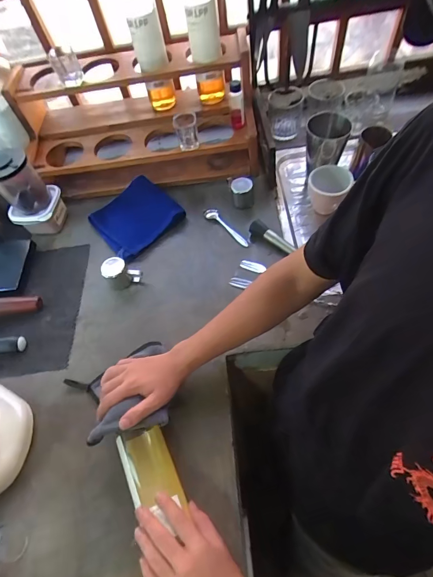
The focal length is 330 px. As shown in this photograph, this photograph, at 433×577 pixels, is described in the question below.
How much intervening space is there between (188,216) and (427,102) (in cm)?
68.2

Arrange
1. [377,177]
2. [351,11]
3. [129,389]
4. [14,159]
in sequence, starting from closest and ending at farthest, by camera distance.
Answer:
[377,177] → [129,389] → [14,159] → [351,11]

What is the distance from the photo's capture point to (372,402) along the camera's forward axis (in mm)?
271

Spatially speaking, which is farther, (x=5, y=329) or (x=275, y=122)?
(x=275, y=122)

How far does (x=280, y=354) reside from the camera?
1.944 ft

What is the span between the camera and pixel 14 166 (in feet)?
2.098

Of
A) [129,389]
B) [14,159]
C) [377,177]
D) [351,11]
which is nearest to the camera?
[377,177]

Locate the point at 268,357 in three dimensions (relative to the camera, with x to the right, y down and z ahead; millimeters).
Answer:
(95, 127, 605)

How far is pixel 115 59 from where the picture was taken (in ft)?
2.395

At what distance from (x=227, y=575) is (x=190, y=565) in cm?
4.2

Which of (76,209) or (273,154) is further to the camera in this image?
(76,209)

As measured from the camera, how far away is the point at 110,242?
0.723 m

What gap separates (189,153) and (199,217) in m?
0.139

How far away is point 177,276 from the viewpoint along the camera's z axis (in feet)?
2.241

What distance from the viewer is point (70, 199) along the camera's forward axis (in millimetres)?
808

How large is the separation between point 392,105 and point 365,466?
2.927 ft

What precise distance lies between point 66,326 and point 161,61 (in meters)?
0.605

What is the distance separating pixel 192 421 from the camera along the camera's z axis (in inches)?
20.86

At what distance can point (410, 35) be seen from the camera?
76.2cm

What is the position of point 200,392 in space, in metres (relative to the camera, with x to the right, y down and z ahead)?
(-0.026, 0.173, 0.552)

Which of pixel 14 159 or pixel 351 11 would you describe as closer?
pixel 14 159

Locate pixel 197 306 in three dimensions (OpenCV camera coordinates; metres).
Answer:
(-0.036, 0.035, 0.637)

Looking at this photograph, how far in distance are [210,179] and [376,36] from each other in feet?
1.696
